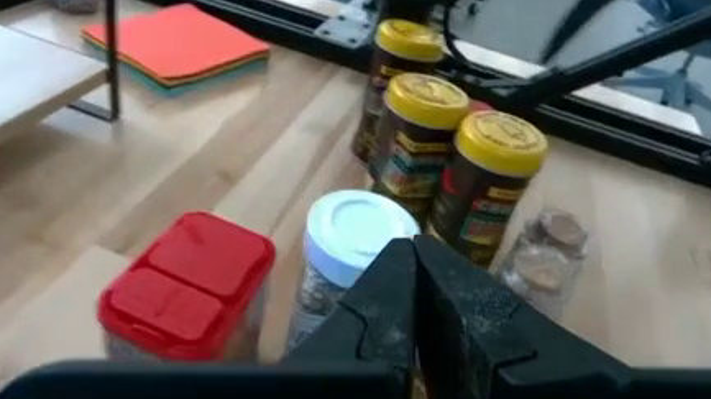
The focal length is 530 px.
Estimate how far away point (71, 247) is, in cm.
30.4
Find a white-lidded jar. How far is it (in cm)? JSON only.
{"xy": [357, 219], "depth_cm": 21.2}
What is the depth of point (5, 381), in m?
0.24
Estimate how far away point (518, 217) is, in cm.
41.5
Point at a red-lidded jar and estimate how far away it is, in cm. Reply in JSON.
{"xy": [181, 307], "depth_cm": 19.1}
